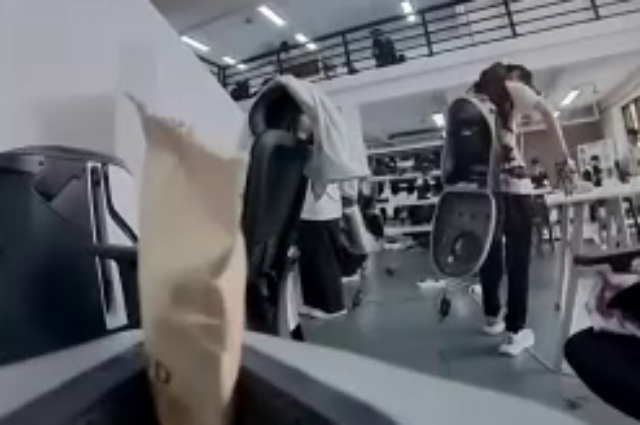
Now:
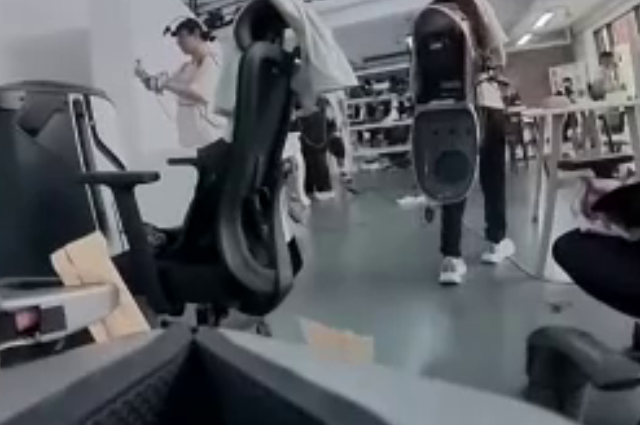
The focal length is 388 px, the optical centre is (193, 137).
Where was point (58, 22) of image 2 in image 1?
[88, 86]
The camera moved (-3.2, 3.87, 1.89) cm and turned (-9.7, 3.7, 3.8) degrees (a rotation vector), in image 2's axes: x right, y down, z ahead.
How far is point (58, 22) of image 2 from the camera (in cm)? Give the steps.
Match in image 1: (88, 86)
Lens distortion: too large to triangulate
Depth: about 278.1 cm
